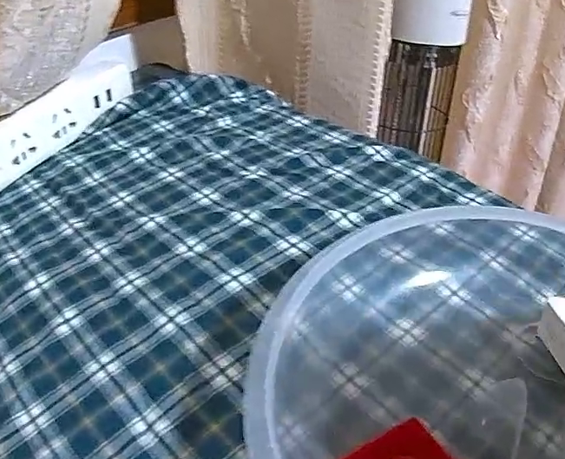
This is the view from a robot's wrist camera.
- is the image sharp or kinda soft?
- It's a bit soft and grainy, but the main items are still easy to make out.
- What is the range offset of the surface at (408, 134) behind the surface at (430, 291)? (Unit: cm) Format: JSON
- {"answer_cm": 39.4}
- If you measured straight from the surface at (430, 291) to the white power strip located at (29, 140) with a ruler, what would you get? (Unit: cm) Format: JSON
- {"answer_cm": 30.4}
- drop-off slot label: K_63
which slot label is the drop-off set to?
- The drop-off slot label is K_63.
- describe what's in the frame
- A plaid cloth covers a surface with a white power strip at the left, a clear round plastic item and a red object in front, and light curtains behind.
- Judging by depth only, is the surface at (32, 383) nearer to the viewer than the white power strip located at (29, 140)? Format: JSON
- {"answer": true}
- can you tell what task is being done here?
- No clear task is visible, just items sitting on a cloth-covered surface.
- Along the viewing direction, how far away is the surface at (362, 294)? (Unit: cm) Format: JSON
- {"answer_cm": 23.5}
